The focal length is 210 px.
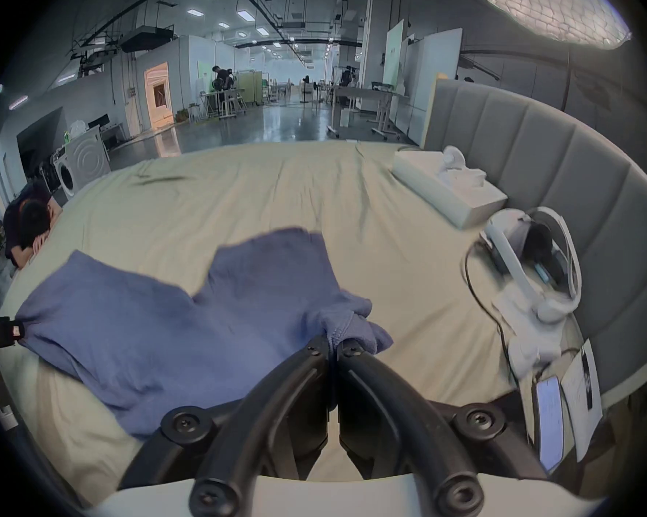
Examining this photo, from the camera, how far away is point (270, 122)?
11.196ft

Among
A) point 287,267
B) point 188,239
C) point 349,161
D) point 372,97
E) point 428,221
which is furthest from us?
point 372,97

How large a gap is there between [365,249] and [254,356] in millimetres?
228

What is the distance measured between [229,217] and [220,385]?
0.31 m

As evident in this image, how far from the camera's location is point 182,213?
1.286 feet

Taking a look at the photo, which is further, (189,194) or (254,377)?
(189,194)

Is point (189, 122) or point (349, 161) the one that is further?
point (189, 122)

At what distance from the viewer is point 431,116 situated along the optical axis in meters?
0.69

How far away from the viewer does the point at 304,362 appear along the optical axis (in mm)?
80

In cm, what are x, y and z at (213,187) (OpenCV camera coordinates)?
(-28.6, -17.9, 47.0)

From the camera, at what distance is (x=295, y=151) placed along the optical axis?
26.19 inches

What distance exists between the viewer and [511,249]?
26.8cm

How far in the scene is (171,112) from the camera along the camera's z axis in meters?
4.30

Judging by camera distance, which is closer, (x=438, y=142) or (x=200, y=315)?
(x=200, y=315)

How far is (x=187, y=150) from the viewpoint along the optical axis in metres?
2.53

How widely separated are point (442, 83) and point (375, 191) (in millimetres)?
663

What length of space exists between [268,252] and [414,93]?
3.62 metres

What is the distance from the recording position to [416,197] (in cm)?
46.7

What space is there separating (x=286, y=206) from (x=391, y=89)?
3.58 m

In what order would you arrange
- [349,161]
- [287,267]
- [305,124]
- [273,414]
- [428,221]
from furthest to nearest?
[305,124]
[349,161]
[428,221]
[287,267]
[273,414]

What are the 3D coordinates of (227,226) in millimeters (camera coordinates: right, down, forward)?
(-180, -59, 362)

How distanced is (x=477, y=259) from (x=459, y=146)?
498mm

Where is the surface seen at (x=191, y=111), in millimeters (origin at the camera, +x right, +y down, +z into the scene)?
(-3881, -4185, 4229)
